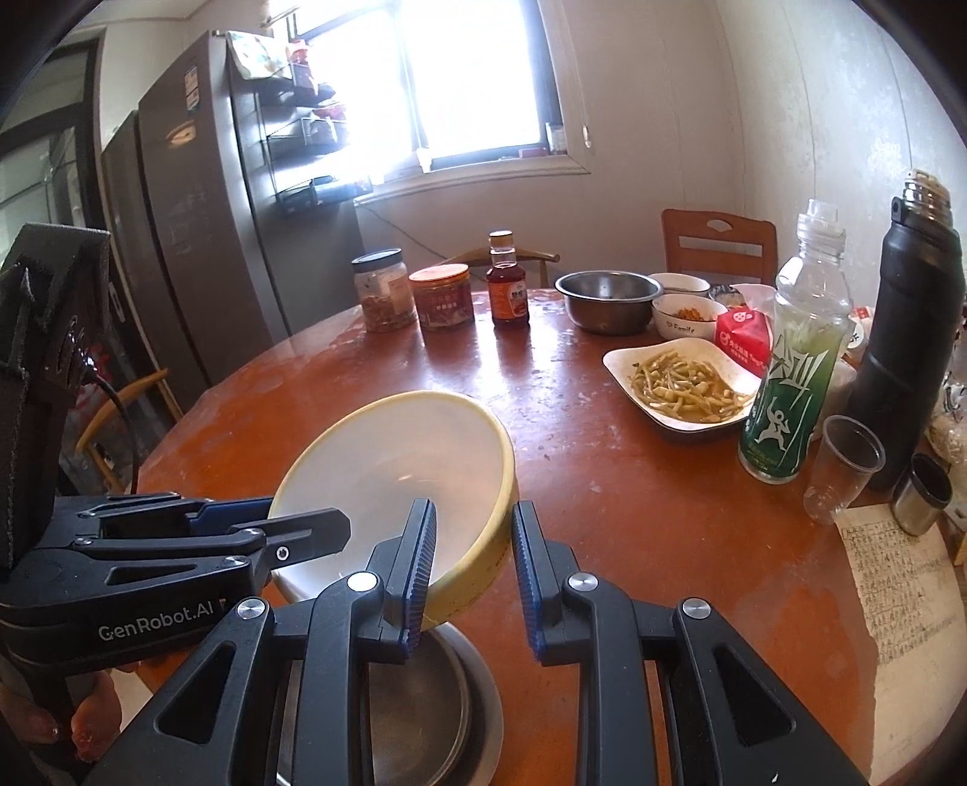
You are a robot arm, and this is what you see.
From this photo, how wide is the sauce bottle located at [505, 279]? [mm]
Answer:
approximately 58 millimeters
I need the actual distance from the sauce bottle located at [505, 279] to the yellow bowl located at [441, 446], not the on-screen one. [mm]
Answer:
approximately 423 millimeters
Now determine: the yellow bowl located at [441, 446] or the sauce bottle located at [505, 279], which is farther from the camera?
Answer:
the sauce bottle
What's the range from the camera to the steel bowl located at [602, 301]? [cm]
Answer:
approximately 47.4 centimeters
